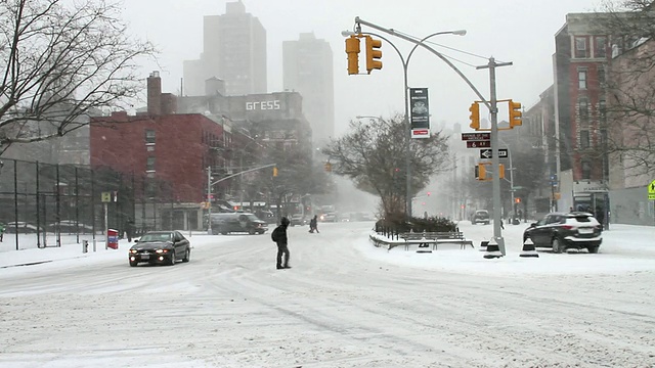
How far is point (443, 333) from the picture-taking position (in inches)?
360

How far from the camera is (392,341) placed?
8.61m

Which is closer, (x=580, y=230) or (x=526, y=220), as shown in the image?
(x=580, y=230)

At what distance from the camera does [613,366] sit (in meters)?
7.08

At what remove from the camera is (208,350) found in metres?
8.27

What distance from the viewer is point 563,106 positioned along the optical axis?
243 feet

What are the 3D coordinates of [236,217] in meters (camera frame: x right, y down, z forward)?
(-8.34, 3.06, 60.56)

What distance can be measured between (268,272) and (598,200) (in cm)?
4574

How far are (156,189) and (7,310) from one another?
177 ft

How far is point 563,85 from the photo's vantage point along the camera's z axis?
7362cm

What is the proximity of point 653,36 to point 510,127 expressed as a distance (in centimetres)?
1246

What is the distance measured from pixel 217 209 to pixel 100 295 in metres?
63.5

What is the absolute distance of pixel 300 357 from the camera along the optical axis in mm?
7793

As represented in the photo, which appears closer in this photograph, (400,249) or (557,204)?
(400,249)

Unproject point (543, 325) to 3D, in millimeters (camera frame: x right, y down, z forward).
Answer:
(3169, 2075, 9625)

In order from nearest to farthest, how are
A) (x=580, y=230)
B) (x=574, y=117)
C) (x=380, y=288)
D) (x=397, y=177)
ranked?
1. (x=380, y=288)
2. (x=580, y=230)
3. (x=397, y=177)
4. (x=574, y=117)

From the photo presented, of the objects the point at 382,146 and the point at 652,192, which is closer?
the point at 652,192

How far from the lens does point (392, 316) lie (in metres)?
10.8

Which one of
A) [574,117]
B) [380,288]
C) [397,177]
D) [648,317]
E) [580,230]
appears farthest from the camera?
[574,117]

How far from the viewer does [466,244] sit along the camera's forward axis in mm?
29188

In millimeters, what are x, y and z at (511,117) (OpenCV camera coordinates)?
(6182, -2256, 22125)

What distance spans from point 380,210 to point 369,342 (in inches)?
1785

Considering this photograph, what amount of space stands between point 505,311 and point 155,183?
58.6 metres
